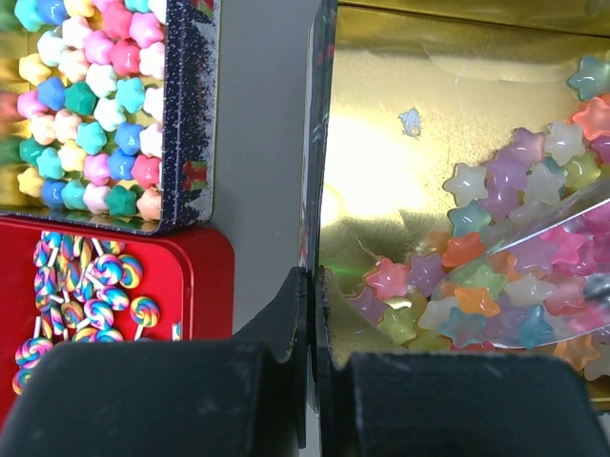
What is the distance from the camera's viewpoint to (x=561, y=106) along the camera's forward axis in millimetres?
185

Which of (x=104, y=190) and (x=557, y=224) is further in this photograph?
(x=104, y=190)

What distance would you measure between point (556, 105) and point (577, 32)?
3.6 centimetres

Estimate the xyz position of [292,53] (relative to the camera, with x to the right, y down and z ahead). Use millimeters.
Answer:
(-12, -114, 241)

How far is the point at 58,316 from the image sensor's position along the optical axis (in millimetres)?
308

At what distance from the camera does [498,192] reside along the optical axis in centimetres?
18.5

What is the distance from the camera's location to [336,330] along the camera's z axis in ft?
0.275

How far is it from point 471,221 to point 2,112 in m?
0.345

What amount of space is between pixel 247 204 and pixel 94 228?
101 mm

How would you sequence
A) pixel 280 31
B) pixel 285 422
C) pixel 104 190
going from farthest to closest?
pixel 104 190
pixel 280 31
pixel 285 422

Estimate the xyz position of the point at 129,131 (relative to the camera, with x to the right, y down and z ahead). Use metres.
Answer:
(-0.129, -0.070, 0.264)

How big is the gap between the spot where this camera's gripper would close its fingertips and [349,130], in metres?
0.079

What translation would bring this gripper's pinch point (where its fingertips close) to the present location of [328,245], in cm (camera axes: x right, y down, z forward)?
(0.8, -1.1, 3.4)

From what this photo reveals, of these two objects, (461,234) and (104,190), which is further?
(104,190)

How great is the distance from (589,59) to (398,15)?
97 millimetres

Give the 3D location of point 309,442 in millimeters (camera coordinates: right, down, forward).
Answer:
(0, 159, 276)

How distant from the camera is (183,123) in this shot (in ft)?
0.739

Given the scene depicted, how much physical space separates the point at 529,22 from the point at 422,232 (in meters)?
0.117

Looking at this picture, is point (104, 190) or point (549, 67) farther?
point (104, 190)

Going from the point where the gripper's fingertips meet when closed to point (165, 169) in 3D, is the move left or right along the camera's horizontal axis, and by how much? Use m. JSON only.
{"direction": "left", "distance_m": 0.086}

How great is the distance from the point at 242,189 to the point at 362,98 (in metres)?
0.115

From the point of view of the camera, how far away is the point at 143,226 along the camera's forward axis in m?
0.247

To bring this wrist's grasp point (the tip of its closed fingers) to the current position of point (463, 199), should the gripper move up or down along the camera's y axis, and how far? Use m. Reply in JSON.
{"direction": "up", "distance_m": 0.034}

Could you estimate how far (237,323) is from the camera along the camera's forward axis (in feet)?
0.920

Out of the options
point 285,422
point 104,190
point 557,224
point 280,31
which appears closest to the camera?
point 285,422

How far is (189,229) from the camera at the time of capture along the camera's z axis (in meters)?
0.254

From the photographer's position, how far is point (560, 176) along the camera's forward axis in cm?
18.4
